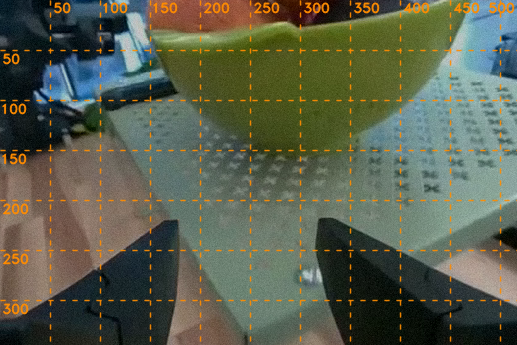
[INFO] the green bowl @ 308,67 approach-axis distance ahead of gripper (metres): 0.042
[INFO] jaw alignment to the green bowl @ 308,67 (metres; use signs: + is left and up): (-0.021, +0.040)
